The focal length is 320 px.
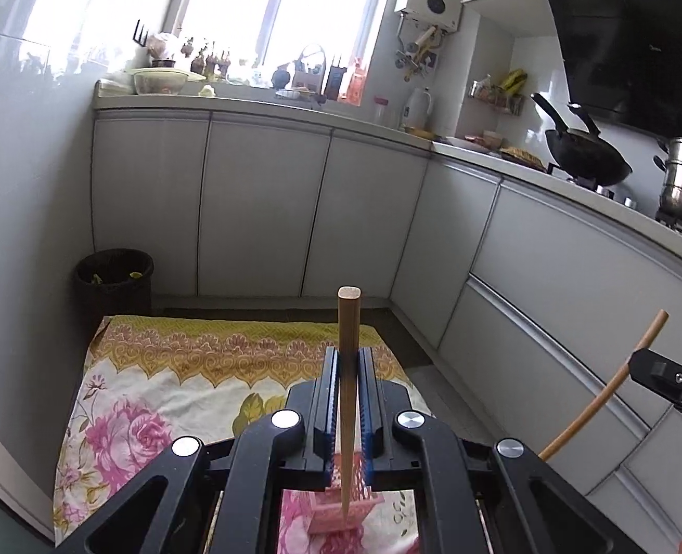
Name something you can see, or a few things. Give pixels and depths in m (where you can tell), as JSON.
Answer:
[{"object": "floral cloth", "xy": [143, 407], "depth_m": 0.397}, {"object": "perforated pink plastic basket", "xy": [335, 509]}]

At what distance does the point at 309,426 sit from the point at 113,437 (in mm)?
448

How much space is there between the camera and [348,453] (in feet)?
0.482

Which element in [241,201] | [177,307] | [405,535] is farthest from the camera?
[177,307]

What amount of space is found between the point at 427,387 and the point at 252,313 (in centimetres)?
70.6

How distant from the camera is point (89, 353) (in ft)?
1.516

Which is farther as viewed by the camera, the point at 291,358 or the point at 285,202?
the point at 285,202

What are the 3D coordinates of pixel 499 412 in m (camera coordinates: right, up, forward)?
(0.468, -0.404, 0.813)

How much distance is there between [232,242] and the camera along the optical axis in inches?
41.90

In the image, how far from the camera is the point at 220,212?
39.32 inches

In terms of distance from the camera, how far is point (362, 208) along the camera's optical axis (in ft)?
3.851

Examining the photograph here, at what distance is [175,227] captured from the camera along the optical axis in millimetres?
962

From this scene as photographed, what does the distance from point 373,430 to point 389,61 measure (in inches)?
70.43

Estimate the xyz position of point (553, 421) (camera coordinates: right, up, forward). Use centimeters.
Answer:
(54.4, -37.3, 63.3)

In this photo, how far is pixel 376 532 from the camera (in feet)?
1.035

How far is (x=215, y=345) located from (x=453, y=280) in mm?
789

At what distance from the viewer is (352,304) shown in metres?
0.109
